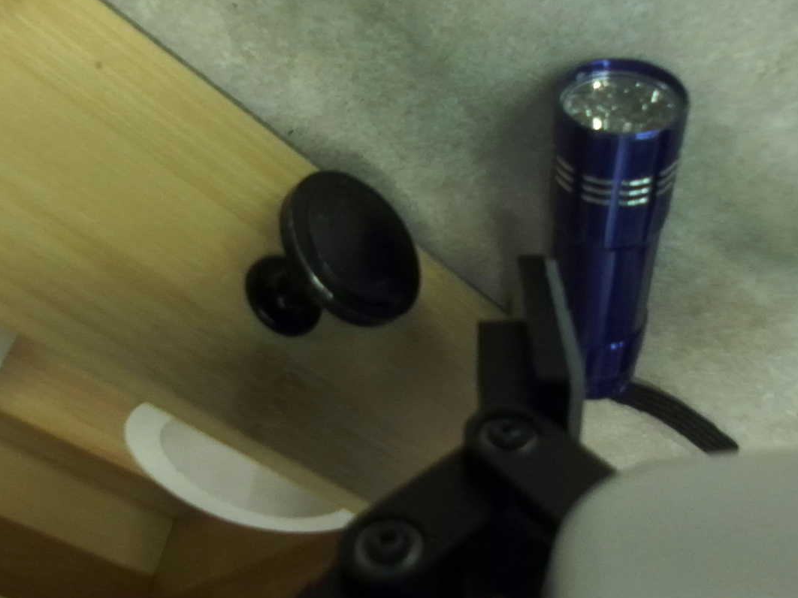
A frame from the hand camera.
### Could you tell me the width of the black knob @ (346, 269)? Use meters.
~0.030 m

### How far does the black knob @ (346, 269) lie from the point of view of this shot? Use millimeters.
~138 mm

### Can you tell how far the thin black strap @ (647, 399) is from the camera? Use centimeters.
~23.9 cm

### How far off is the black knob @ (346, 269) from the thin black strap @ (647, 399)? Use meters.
~0.133 m

